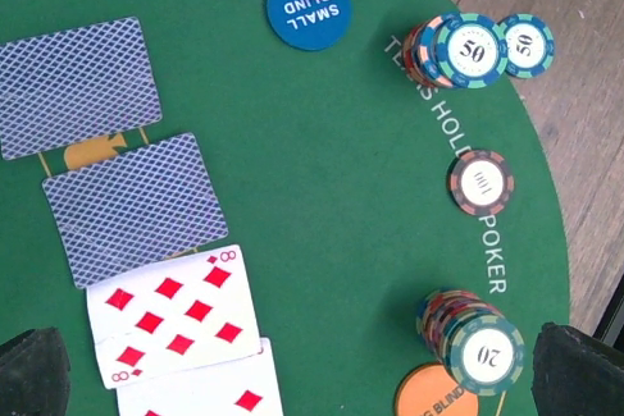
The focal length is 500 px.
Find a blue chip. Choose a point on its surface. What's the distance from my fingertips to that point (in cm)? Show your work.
Where the fingertips would meet: at (300, 357), depth ≈ 9.5 cm
Blue chip: at (308, 22), depth ≈ 28.7 cm
Forward = object depth − fingertip depth = 28.7 − 9.5 = 19.2 cm
Right of the fingertips ≈ 0.5 cm
Down from the fingertips ≈ -12.2 cm
Total distance = √(forward² + right² + down²) = √(19.2² + 0.5² + (-12.2)²) = 22.8 cm
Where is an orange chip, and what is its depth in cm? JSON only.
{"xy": [436, 412], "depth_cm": 28.7}
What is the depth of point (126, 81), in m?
0.276
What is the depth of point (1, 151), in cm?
26.2
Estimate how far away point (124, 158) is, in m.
0.270
